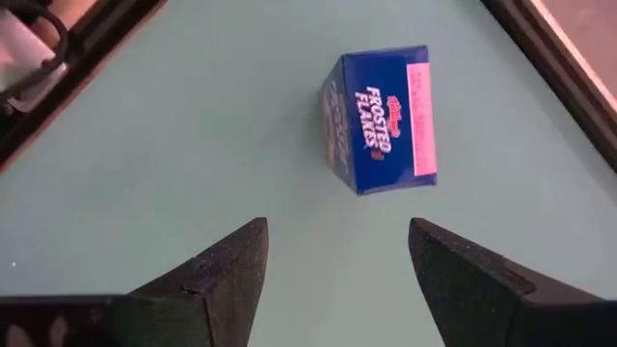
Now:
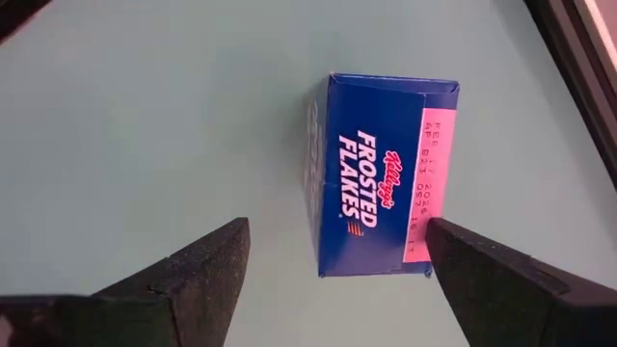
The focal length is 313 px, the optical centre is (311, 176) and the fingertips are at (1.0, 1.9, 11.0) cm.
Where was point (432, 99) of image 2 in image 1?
[411, 58]
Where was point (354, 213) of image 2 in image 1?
[374, 143]
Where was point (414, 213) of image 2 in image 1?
[415, 137]
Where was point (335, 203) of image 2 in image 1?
[360, 139]
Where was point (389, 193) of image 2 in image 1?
[396, 125]
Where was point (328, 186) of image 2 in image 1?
[353, 128]
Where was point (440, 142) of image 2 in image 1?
[422, 85]
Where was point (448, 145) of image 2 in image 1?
[428, 86]
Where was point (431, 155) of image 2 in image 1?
[418, 95]
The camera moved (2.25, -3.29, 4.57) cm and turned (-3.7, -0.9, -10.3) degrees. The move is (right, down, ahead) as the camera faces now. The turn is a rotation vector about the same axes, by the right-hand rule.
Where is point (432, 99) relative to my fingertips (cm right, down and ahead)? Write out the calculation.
Match in image 1: (411, 58)
Lens distortion: small
Corrected for the turn = (411, 58) rotated by (3.7, 0.9, 10.3) degrees = (441, 55)
Parallax in y = 55 - 99 = -44 px
Pixels from centre = 55 - 176 = -121 px
Depth = (focal length × move down - pixels from centre × move ahead) / parallax = (313 × (-3.29) - (-121) × 4.57) / (-44) = (-1029.77 - (-552.97)) / (-44) = -476.8 / (-44) = 10.8 cm
Right of the camera = (x - centre x) × depth / focal length = (432 - 311) × 10.8 / 313 = 4.2 cm
Down from the camera = (y - centre y) × depth / focal length = (99 - 176) × 10.8 / 313 = -2.7 cm
From the fingertips = (right, down, depth) - fingertips = (4.2, -2.7, 10.8) - (1.0, 1.9, 11.0) = (3.2, -4.6, -0.2) cm
Would the fingertips close on that exact spot? no
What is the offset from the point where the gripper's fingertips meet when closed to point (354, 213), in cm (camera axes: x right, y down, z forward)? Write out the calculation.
Match in image 1: (374, 143)
Lens distortion: small
Corrected for the turn = (374, 143) rotated by (3.7, 0.9, 10.3) degrees = (386, 135)
Parallax in y = 135 - 213 = -78 px
Pixels from centre = 135 - 176 = -41 px
Depth = (focal length × move down - pixels from centre × move ahead) / parallax = (313 × (-3.29) - (-41) × 4.57) / (-78) = (-1029.77 - (-187.37)) / (-78) = -842.4 / (-78) = 10.8 cm
Right of the camera = (x - centre x) × depth / focal length = (354 - 311) × 10.8 / 313 = 1.5 cm
Down from the camera = (y - centre y) × depth / focal length = (213 - 176) × 10.8 / 313 = 1.3 cm
From the fingertips = (right, down, depth) - fingertips = (1.5, 1.3, 10.8) - (1.0, 1.9, 11.0) = (0.5, -0.6, -0.2) cm
Would the fingertips close on that exact spot? yes
